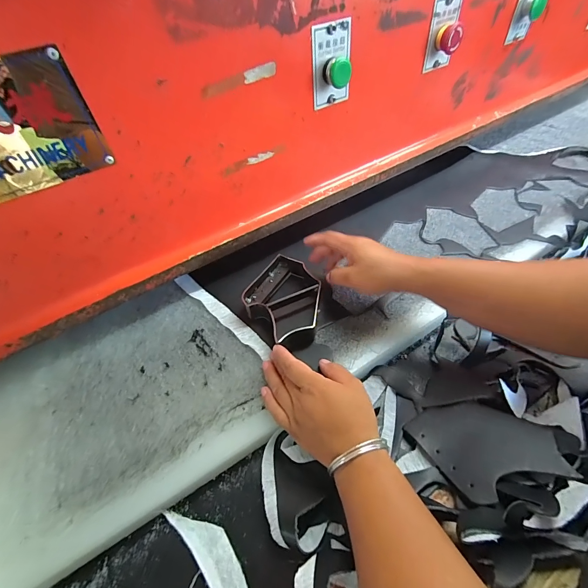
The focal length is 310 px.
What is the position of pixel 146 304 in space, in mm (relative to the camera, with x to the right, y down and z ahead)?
(-229, 16, 488)

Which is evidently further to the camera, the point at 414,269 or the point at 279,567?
the point at 414,269

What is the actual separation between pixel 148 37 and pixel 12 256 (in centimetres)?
26.4

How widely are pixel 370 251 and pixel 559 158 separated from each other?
58.3 cm

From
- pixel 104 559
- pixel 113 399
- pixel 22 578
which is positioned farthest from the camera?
pixel 113 399

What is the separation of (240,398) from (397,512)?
0.200 meters

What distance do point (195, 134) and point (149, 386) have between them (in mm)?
310

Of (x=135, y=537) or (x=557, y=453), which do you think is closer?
(x=557, y=453)

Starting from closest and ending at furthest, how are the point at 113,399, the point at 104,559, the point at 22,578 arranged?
the point at 22,578 → the point at 104,559 → the point at 113,399

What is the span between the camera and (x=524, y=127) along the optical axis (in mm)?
781

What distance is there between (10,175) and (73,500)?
12.70 inches

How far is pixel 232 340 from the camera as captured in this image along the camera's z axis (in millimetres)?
429

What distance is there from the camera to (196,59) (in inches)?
12.85

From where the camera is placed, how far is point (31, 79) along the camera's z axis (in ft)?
0.876

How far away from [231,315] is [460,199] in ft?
1.581

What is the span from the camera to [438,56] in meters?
0.499

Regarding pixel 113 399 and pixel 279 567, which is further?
pixel 113 399

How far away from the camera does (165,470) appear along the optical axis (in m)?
0.326

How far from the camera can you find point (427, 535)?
22.6 centimetres

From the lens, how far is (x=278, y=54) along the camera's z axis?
369mm

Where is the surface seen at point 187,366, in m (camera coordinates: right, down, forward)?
(-0.137, 0.094, 0.406)

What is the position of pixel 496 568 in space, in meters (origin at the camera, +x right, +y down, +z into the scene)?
(0.149, 0.202, 0.232)

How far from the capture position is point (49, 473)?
33.2 centimetres
